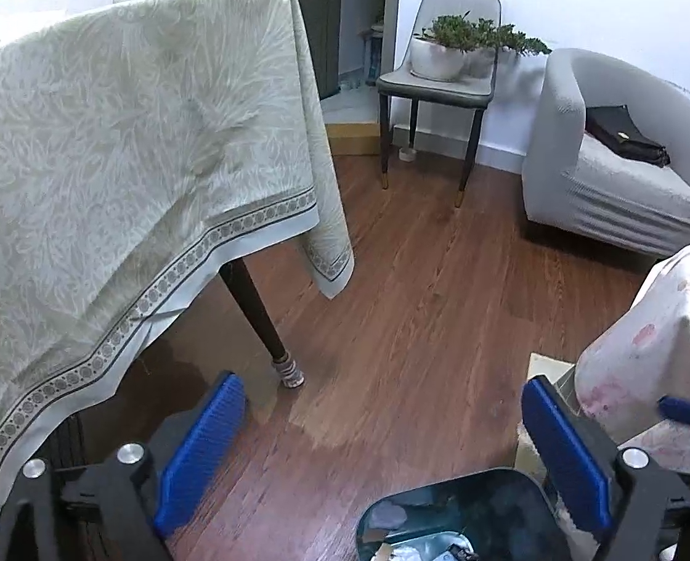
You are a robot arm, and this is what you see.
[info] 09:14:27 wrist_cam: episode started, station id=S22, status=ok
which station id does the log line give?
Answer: the station id is S22.
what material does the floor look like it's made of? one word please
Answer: wood
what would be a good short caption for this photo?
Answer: gripper above an open bin indoors
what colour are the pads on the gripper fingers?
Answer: the gripper pads are blue.
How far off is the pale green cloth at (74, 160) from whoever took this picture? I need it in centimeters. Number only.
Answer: 19.9
